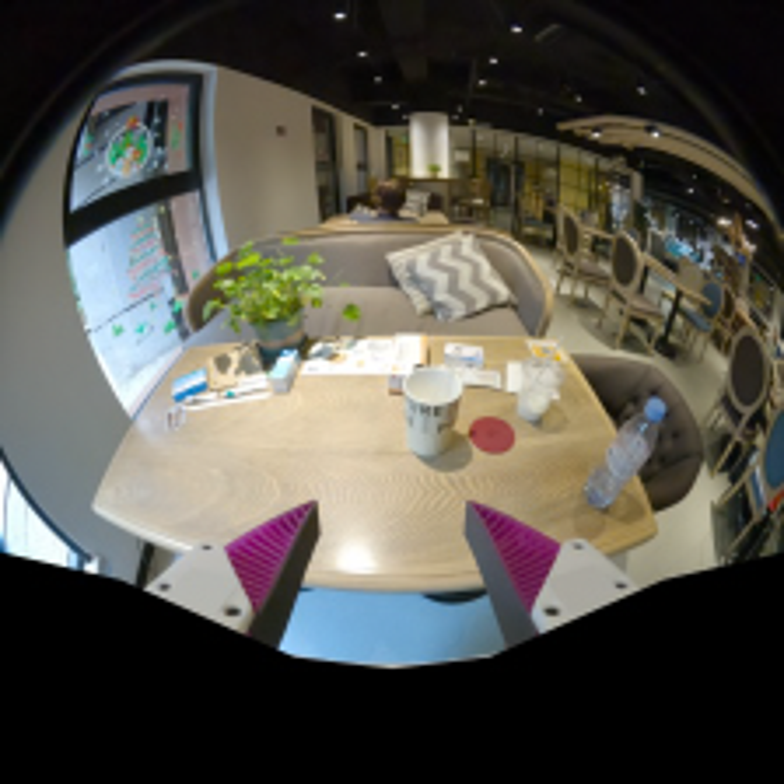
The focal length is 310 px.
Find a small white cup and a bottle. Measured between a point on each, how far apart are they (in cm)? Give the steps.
Small white cup: at (439, 386), depth ~ 50.3 cm
Bottle: at (635, 442), depth ~ 32.4 cm
Offset in the image plane ~ 27.7 cm
Depth offset = 50.3 - 32.4 = 17.9 cm
Straight-line distance = sqrt(offset in the image plane**2 + depth offset**2) = sqrt(27.7**2 + 17.9**2) = 33.0 cm
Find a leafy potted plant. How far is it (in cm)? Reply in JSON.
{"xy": [271, 295], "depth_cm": 62.6}
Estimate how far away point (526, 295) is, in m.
1.30
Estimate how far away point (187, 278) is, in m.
1.49
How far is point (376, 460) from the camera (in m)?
0.52
